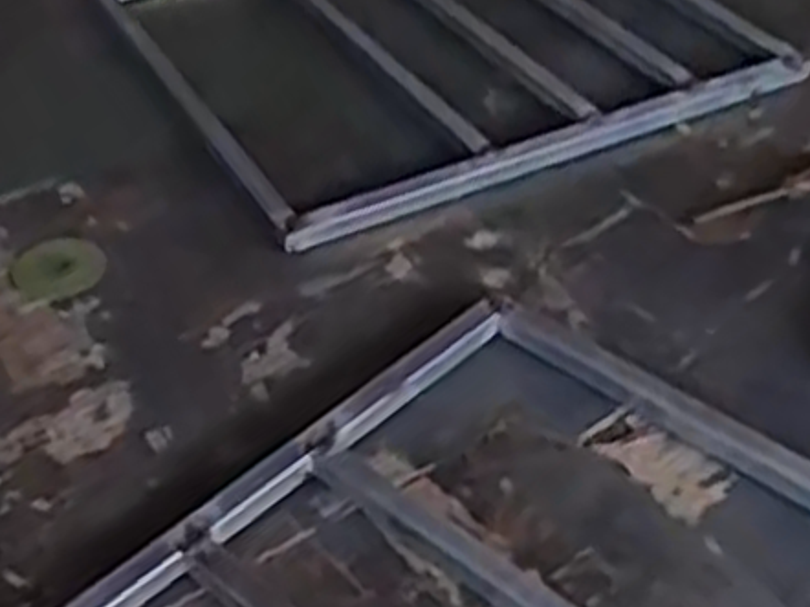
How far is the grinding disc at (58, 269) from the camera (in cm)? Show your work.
Edges: (9, 279), (107, 258)
Real size ≈ 8.3 cm
Size in pixels = √((107 - 9)² + (279 - 258)²) = 100 px
Focal length ≈ 1260 px
Depth = focal length × real size / size in pixels = 1260 × 8.3 / 100 = 104.6 cm
